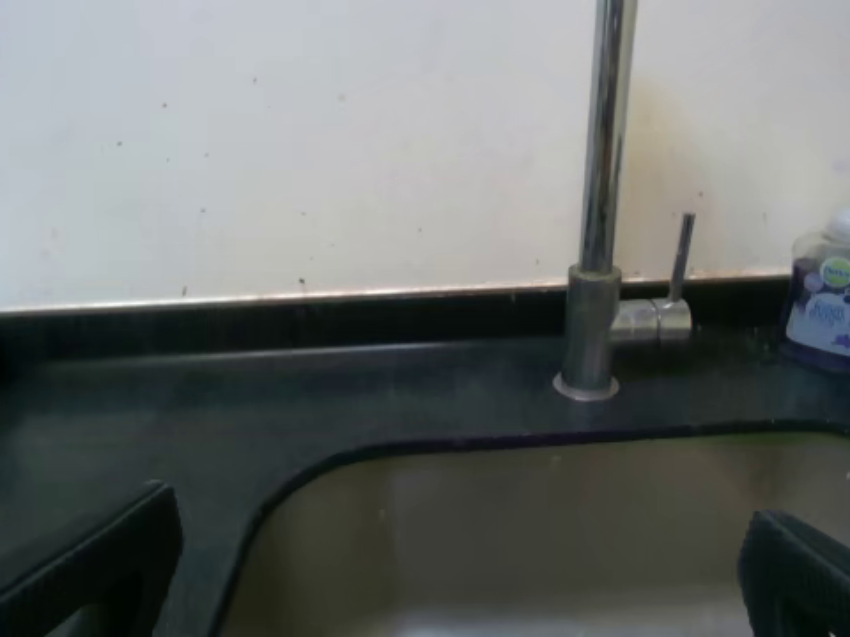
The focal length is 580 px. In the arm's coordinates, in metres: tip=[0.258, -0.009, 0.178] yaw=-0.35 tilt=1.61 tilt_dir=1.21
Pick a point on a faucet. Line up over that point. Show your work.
Faucet: pixel (606, 321)
Where the gripper would land: below the picture
Offset right in the picture ≈ 0.089 m
Offset up in the picture ≈ 0.289 m
Picture right, in the arm's axes = (cos(yaw), sin(yaw)) = (cos(-0.35), sin(-0.35)) = (0.939, -0.343)
Picture up, in the arm's axes = (-sin(yaw), cos(yaw)) = (0.343, 0.939)
Move = offset right * picture right + offset up * picture up = 0.089 * (0.939, -0.343) + 0.289 * (0.343, 0.939) = (0.183, 0.241) m
New position = tip + move = (0.258, -0.009) + (0.183, 0.241) = (0.441, 0.232) m
Distance to move = sqrt(0.183^2 + 0.241^2) = 0.303 m
Lined up before moving (within 0.02 m)? 0.303 >= 0.02, so no
